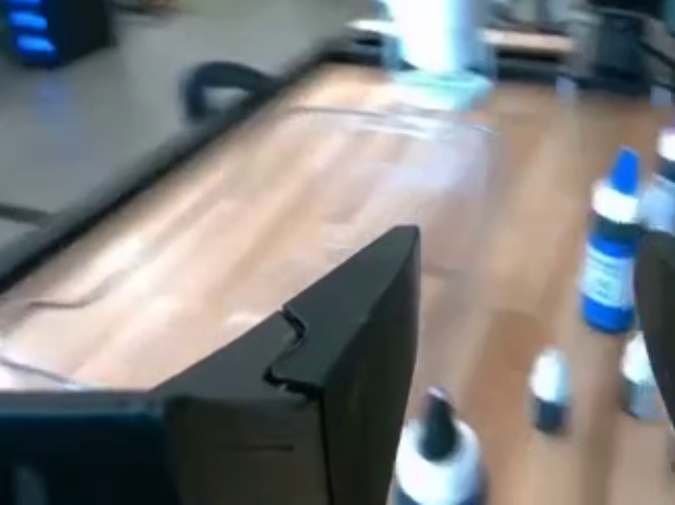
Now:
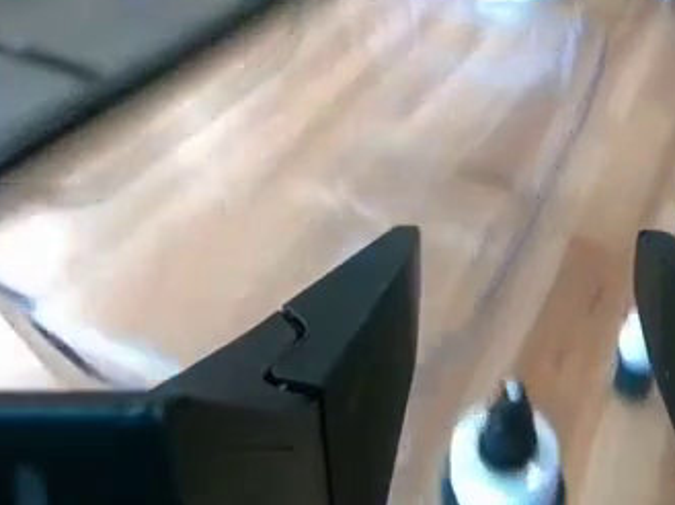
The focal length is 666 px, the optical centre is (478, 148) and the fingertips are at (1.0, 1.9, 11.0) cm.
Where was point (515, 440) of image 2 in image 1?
[442, 435]
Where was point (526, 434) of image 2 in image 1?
[449, 426]
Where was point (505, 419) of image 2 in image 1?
[433, 419]
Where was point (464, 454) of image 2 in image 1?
[405, 452]
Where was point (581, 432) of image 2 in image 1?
[506, 465]
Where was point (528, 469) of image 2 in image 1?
[454, 458]
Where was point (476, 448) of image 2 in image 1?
[412, 444]
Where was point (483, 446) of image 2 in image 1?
[418, 443]
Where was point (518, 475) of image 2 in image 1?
[445, 462]
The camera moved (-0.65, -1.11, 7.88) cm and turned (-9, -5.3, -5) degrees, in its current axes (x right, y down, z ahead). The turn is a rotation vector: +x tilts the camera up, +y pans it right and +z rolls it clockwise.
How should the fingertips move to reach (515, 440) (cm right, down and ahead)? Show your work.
In image 1: (442, 435)
Lens distortion: small
With the camera's turn undone = (442, 435) rotated by (9, 5.3, 5) degrees = (485, 316)
Disparity in y = 316 - 440 = -124 px
Pixels from centre = 316 - 148 = 168 px
Depth = (focal length * move down - pixels from centre * move ahead) / disparity = (666 * (-1.11) - 168 * 7.88) / (-124) = (-739.26 - 1323.84) / (-124) = -2063.1 / (-124) = 16.6 cm
Right of the camera = (x - centre x) * depth / focal length = (515 - 478) * 16.6 / 666 = 0.9 cm
Down from the camera = (y - centre y) * depth / focal length = (440 - 148) * 16.6 / 666 = 7.3 cm
Offset = (right, down, depth) - fingertips = (0.9, 7.3, 16.6) - (1.0, 1.9, 11.0) = (-0.1, 5.4, 5.6) cm
Between the fingers? no
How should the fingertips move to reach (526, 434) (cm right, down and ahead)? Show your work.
In image 1: (449, 426)
Lens distortion: small
With the camera's turn undone = (449, 426) rotated by (9, 5.3, 5) degrees = (492, 309)
Disparity in y = 309 - 434 = -125 px
Pixels from centre = 309 - 148 = 161 px
Depth = (focal length * move down - pixels from centre * move ahead) / disparity = (666 * (-1.11) - 161 * 7.88) / (-125) = (-739.26 - 1268.68) / (-125) = -2007.94 / (-125) = 16.1 cm
Right of the camera = (x - centre x) * depth / focal length = (526 - 478) * 16.1 / 666 = 1.2 cm
Down from the camera = (y - centre y) * depth / focal length = (434 - 148) * 16.1 / 666 = 6.9 cm
Offset = (right, down, depth) - fingertips = (1.2, 6.9, 16.1) - (1.0, 1.9, 11.0) = (0.2, 5.0, 5.1) cm
Between the fingers? no
